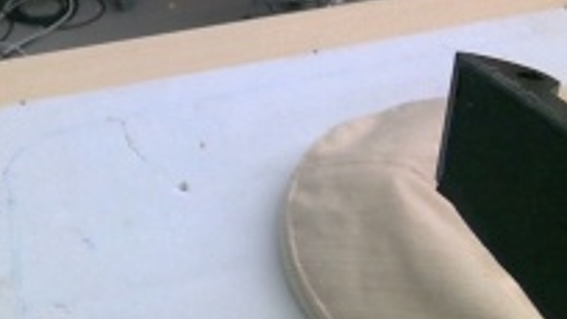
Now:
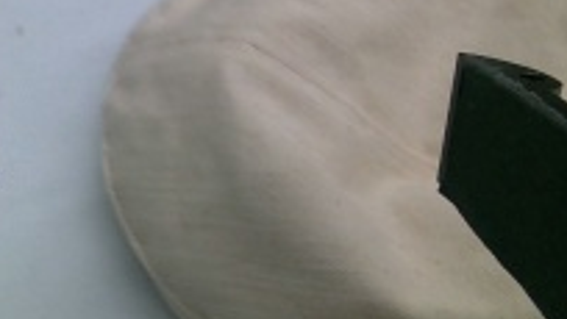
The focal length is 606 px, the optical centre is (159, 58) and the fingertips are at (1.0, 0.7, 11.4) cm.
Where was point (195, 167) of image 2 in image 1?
[374, 247]
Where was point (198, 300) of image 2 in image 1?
out of view
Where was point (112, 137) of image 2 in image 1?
[299, 225]
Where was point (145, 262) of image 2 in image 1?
[329, 316]
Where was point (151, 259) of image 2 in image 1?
[335, 313]
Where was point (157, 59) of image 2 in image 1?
[336, 172]
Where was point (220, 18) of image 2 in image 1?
[383, 149]
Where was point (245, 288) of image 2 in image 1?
out of view
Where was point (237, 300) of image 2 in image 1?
out of view
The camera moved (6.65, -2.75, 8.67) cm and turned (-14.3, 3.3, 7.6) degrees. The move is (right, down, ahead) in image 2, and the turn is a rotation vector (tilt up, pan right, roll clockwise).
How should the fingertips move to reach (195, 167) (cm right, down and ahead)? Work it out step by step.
In image 1: (374, 247)
Lens distortion: small
Corrected for the turn = (374, 247) rotated by (14.3, -3.3, -7.6) degrees = (340, 63)
Shift in x = 340 - 195 = 145 px
Pixels from centre = 340 - 159 = 181 px
Depth = (focal length * move right - pixels from centre * move ahead) / shift = (606 * 6.65 - 181 * 8.67) / 145 = (4029.9 - 1569.27) / 145 = 2460.63 / 145 = 17.0 cm
Right of the camera = (x - centre x) * depth / focal length = (195 - 159) * 17.0 / 606 = 1.0 cm
Down from the camera = (y - centre y) * depth / focal length = (167 - 58) * 17.0 / 606 = 3.1 cm
Offset = (right, down, depth) - fingertips = (1.0, 3.1, 17.0) - (1.0, 0.7, 11.4) = (0.0, 2.4, 5.6) cm
Would the fingertips close on that exact spot? no
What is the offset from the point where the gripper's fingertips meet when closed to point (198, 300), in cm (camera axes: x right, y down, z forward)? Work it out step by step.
In image 1: out of view, so can't triangulate
Depth by eye ≈ 16.1 cm
Right of the camera = (x - centre x) * depth / focal length = (198 - 159) * 16.1 / 606 = 1.0 cm
Down from the camera = (y - centre y) * depth / focal length = (300 - 58) * 16.1 / 606 = 6.4 cm
Offset = (right, down, depth) - fingertips = (1.0, 6.4, 16.1) - (1.0, 0.7, 11.4) = (0.0, 5.7, 4.7) cm
Would the fingertips close on that exact spot? no
